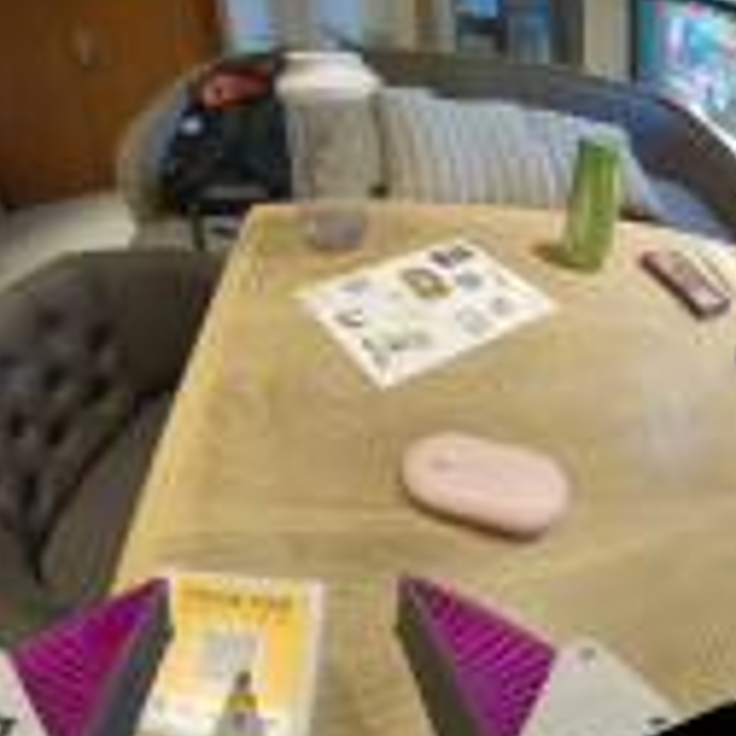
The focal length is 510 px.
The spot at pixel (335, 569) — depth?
About 27.4 centimeters

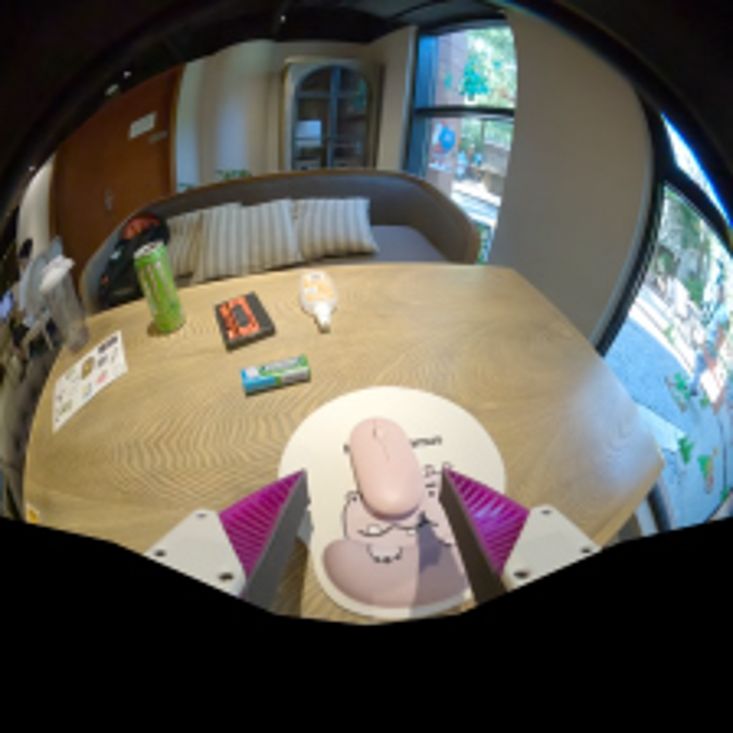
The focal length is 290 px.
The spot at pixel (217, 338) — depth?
About 39.3 centimeters

